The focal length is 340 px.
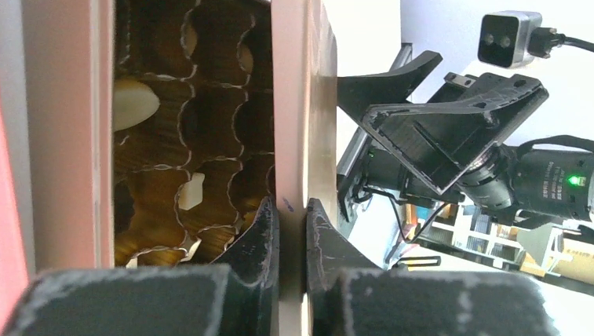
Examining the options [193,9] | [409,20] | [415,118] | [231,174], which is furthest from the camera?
[409,20]

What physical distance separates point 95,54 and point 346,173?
43.1 cm

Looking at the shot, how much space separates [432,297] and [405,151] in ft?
0.720

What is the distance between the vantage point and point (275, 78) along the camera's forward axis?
0.357ft

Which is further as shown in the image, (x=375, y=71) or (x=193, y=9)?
(x=375, y=71)

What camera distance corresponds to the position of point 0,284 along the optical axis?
0.140m

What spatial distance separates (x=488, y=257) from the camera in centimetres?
309.1

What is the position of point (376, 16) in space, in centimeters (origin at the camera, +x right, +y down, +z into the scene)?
(12.0, -23.0, 50.5)

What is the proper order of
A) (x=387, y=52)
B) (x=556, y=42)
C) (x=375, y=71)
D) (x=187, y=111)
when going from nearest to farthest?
(x=187, y=111) → (x=556, y=42) → (x=375, y=71) → (x=387, y=52)

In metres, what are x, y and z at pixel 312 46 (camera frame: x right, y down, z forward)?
(0.005, -0.041, 0.113)

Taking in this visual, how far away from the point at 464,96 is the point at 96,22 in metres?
0.266

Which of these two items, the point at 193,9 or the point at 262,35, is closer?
the point at 193,9

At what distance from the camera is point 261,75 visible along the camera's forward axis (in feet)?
0.728

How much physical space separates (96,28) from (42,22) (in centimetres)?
2.0

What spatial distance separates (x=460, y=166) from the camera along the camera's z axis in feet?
0.791

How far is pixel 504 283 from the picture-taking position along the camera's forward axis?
0.033 metres

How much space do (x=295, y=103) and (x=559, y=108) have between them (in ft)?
2.566

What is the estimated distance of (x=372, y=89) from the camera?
0.308m

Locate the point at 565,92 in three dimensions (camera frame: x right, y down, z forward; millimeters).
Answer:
(523, -147, 645)

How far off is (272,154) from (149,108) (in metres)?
0.093

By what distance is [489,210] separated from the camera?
1.132 feet

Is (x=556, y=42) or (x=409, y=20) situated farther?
(x=409, y=20)

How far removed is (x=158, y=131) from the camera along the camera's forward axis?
0.557 ft
